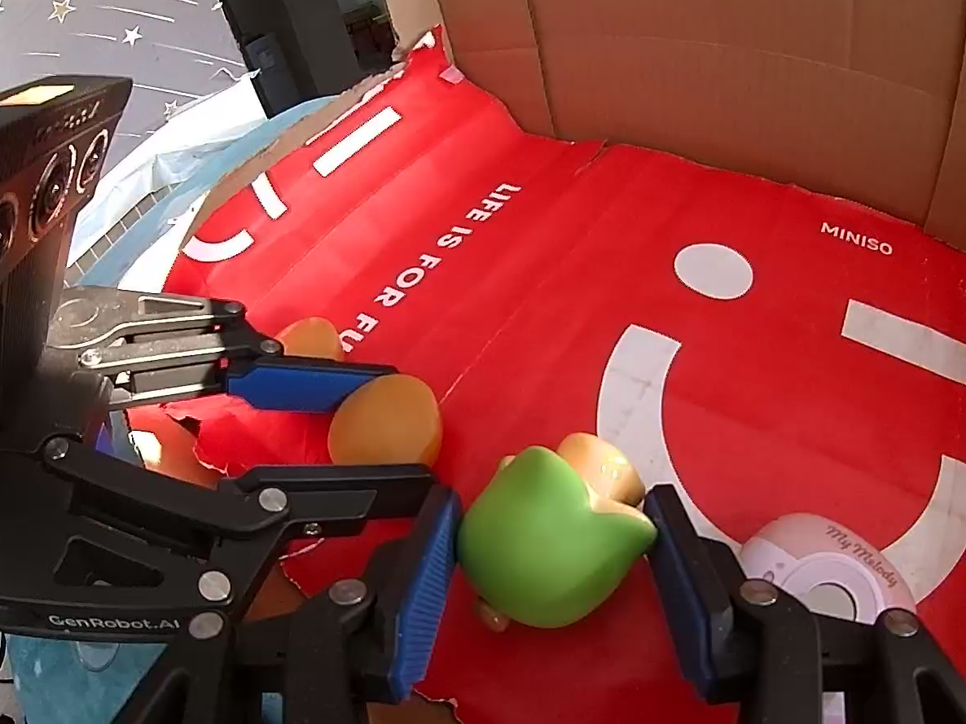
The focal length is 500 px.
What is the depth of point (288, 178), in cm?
21.5
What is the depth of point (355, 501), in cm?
11.6
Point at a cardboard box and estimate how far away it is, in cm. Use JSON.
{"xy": [753, 35], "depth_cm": 16.5}
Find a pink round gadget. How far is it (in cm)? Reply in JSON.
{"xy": [827, 568], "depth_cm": 9.0}
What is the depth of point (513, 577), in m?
0.099
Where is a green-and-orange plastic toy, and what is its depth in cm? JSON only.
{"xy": [550, 552], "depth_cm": 9.9}
